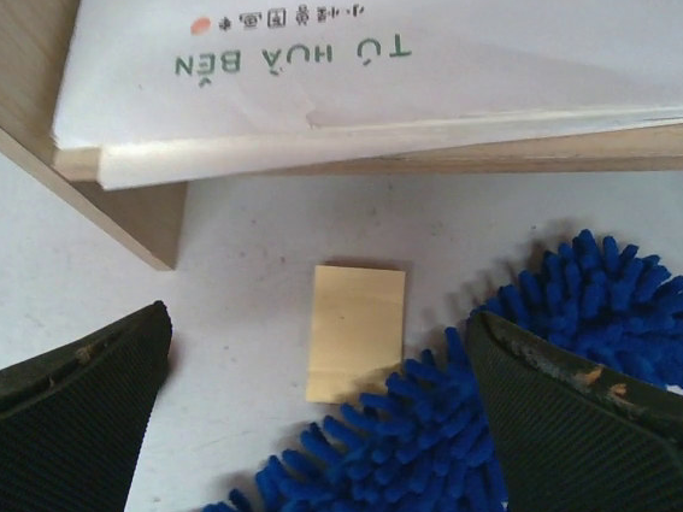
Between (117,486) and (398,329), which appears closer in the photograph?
(117,486)

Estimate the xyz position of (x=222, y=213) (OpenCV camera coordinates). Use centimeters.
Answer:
(-7.7, -2.7, 30.7)

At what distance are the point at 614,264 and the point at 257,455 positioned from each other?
208 mm

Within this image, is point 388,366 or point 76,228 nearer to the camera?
point 388,366

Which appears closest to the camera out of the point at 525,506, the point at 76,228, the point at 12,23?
the point at 525,506

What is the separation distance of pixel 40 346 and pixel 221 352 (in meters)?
0.114

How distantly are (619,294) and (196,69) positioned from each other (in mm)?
210

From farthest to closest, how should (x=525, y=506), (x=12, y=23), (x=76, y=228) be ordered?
(x=76, y=228) → (x=12, y=23) → (x=525, y=506)

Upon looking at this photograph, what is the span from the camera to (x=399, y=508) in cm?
20.2

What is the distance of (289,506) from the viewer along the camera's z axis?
21.3 cm

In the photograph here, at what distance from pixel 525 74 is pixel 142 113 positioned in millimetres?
134

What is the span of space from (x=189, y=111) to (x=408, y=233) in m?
0.162

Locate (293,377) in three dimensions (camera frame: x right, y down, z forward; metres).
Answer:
(-0.027, 0.069, 0.268)

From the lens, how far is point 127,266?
29.7cm

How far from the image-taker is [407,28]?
0.562 ft

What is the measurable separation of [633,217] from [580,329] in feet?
0.348

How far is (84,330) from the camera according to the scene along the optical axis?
284 mm

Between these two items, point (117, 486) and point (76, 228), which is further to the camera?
point (76, 228)

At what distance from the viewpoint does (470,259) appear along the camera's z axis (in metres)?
0.287

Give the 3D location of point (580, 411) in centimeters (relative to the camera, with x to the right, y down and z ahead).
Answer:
(4.4, 2.8, 8.8)

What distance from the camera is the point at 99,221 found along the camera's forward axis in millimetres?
222

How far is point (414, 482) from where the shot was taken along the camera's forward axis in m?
0.203

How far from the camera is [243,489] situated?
0.248 meters
